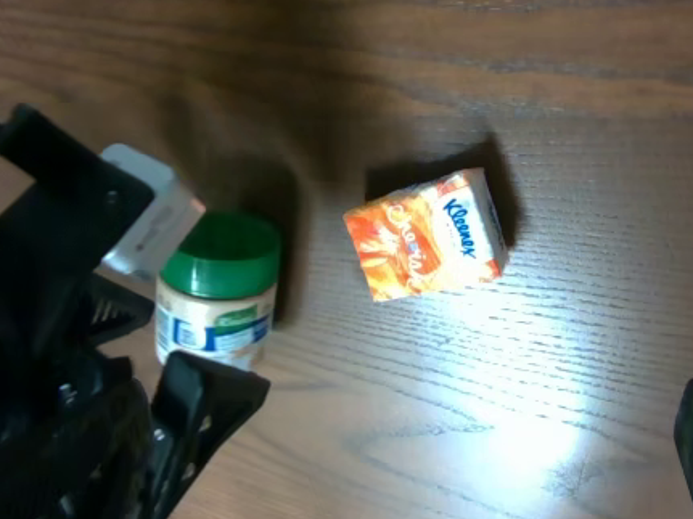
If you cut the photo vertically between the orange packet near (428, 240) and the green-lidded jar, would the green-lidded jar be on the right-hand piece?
no
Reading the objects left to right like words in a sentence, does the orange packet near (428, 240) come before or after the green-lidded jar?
after
